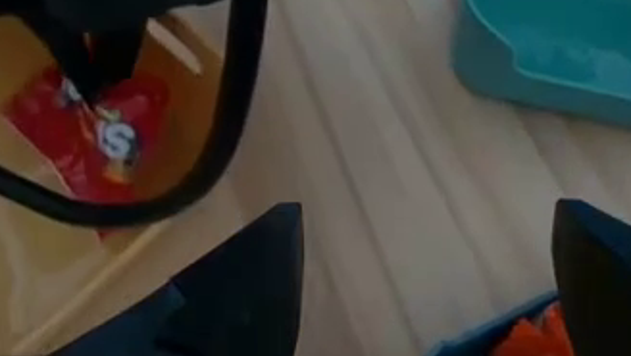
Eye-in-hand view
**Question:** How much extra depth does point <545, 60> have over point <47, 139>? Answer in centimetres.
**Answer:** 4.4 centimeters

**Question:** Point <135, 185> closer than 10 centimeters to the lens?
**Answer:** No

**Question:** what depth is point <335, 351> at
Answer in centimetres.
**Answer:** 25.9 centimeters

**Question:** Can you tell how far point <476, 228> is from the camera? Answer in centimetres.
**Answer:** 28.3 centimeters

